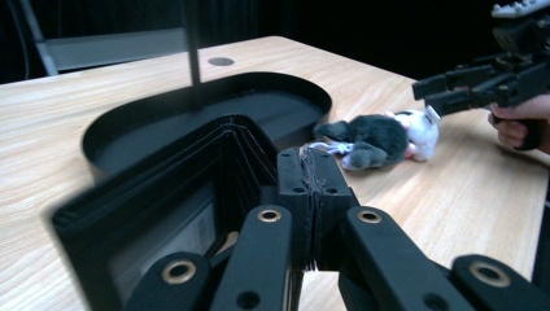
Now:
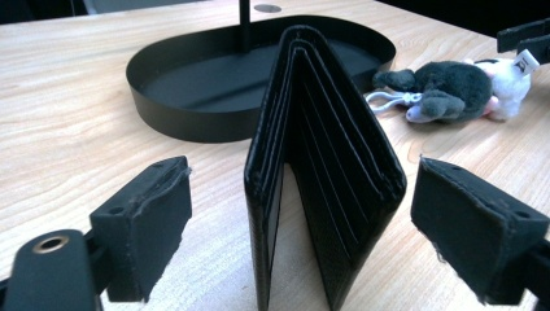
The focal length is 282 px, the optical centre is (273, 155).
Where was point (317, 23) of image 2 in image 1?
[265, 79]
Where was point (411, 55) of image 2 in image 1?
[350, 101]
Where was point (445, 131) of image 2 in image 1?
[376, 174]
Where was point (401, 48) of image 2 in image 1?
[341, 96]
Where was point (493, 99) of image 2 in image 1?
[411, 145]
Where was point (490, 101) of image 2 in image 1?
[409, 148]
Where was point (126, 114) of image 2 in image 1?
[82, 182]
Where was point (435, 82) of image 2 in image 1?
[362, 134]
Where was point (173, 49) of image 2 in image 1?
[128, 114]
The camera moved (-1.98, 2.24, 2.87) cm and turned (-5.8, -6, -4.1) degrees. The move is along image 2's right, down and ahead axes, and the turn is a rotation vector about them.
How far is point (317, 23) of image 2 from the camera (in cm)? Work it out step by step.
Same point in image 1: (265, 79)
Lens distortion: small
Without the rotation = (265, 79) rotated by (5.8, 6, 4.1) degrees = (302, 48)
Shift in y = 48 - 23 = 25 px
Pixels from centre = 48 - 155 = -107 px
Depth = (focal length * move down - pixels from centre * move ahead) / shift = (282 * 2.24 - (-107) * 2.87) / 25 = (631.68 - (-307.09)) / 25 = 938.77 / 25 = 37.6 cm
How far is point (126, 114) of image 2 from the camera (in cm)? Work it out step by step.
Same point in image 1: (82, 182)
Lens distortion: small
Without the rotation = (82, 182) rotated by (5.8, 6, 4.1) degrees = (122, 141)
Shift in y = 141 - 114 = 27 px
Pixels from centre = 141 - 155 = -14 px
Depth = (focal length * move down - pixels from centre * move ahead) / shift = (282 * 2.24 - (-14) * 2.87) / 27 = (631.68 - (-40.18)) / 27 = 671.86 / 27 = 24.9 cm
